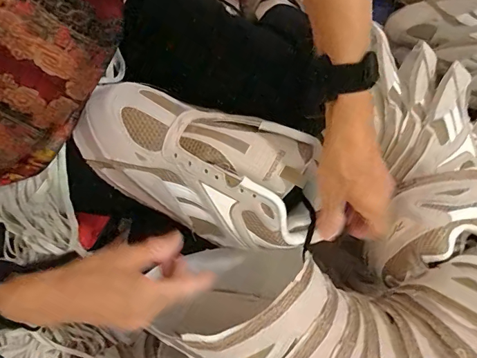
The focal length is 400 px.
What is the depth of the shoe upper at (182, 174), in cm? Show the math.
Edge pixels: (73, 134), (315, 204)
True span ≈ 24.5 cm
Apparent span = √((315 − 73)² + (204 − 134)²) = 252 px
Distance from the camera = focal length × true span / apparent span = 400 × 24.5 / 252 = 38.9 cm
